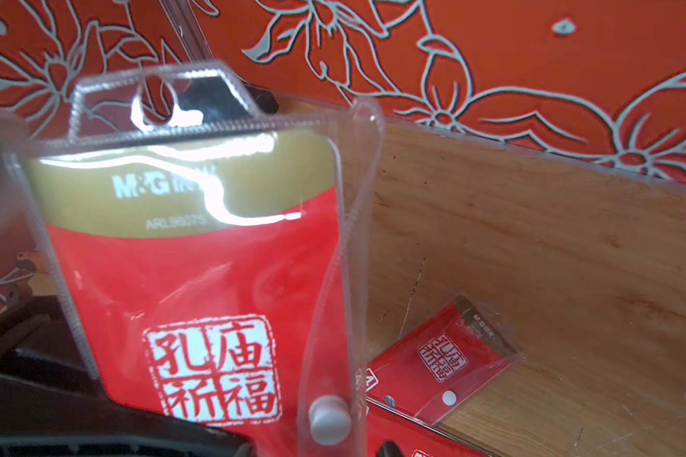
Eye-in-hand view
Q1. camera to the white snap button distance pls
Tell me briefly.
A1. Estimated at 103 millimeters.

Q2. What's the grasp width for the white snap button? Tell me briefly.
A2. Best guess: 12 millimeters.

